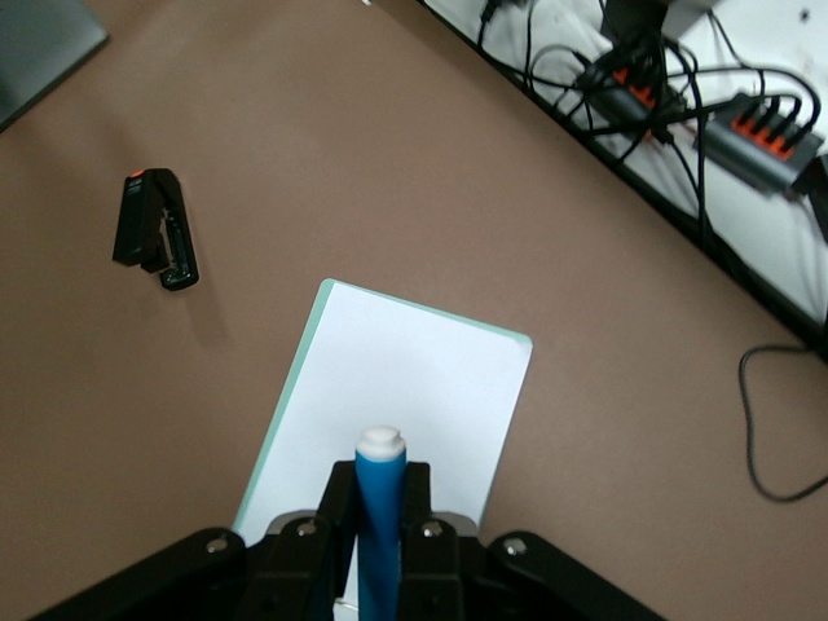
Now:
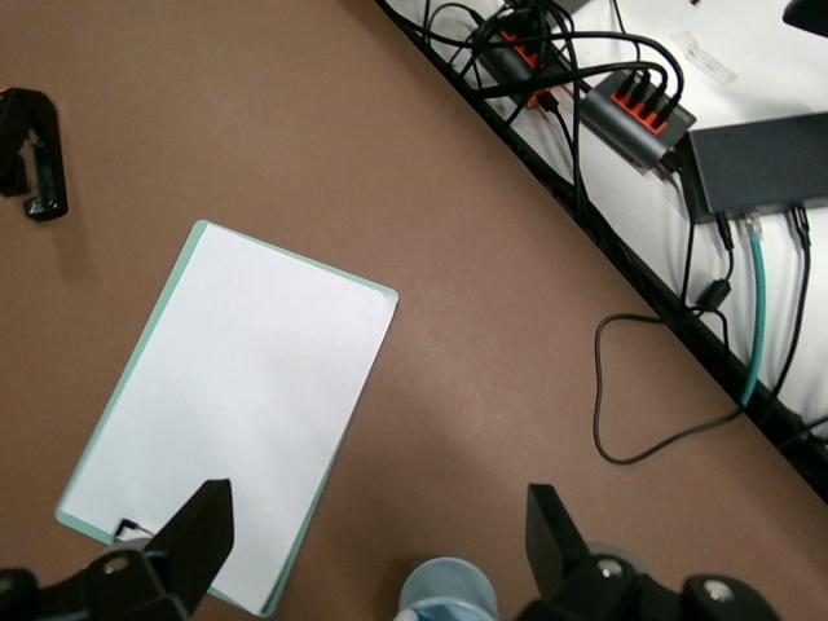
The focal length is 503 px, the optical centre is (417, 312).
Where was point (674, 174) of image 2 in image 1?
[804, 196]
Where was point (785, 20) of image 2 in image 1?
out of view
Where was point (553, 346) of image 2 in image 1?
[695, 382]
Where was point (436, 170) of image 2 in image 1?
[555, 212]
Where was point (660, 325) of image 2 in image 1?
[807, 355]
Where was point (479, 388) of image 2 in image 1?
[624, 430]
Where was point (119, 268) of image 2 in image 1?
[253, 331]
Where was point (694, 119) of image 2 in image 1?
[821, 141]
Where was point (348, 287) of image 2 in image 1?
[480, 336]
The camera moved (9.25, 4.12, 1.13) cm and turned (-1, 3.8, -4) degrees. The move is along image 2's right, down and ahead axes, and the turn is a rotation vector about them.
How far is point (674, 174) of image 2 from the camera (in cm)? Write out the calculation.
Same point in image 1: (804, 196)
Lens distortion: small
Corrected for the turn = (804, 196) rotated by (1, -3.8, 4) degrees = (762, 217)
Disparity in x = 762 - 674 = 88 px
Pixels from centre = 762 - 417 = 345 px
Depth = (focal length * move right - pixels from centre * move ahead) / disparity = (503 * 9.25 - 345 * 1.13) / 88 = (4652.75 - 389.85) / 88 = 4262.9 / 88 = 48.4 cm
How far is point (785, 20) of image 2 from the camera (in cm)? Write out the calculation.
Same point in image 1: out of view, so can't triangulate
Estimated depth: about 37.2 cm
